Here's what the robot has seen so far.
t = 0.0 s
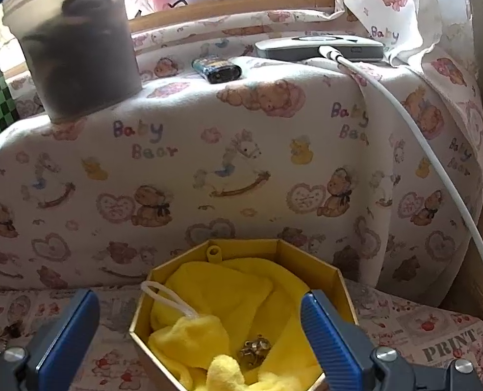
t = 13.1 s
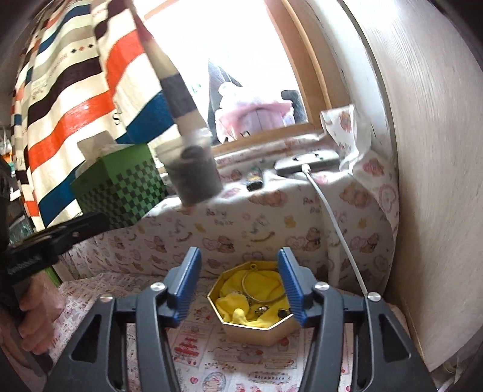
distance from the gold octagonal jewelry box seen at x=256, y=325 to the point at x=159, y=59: 35.7cm.
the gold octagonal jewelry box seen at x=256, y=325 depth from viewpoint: 16.5cm.
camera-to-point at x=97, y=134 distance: 28.8cm.
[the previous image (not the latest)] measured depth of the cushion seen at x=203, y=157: 17.8cm.
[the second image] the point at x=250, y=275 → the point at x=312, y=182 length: 15.9cm.
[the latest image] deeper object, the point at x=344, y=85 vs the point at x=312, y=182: The point at x=344, y=85.
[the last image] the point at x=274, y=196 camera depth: 23.1cm.
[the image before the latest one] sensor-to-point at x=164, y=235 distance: 21.7cm.
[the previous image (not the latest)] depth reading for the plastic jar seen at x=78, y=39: 15.5cm.
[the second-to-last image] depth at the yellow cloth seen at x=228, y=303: 18.4cm.
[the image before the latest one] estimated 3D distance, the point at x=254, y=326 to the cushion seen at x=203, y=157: 10.9cm.
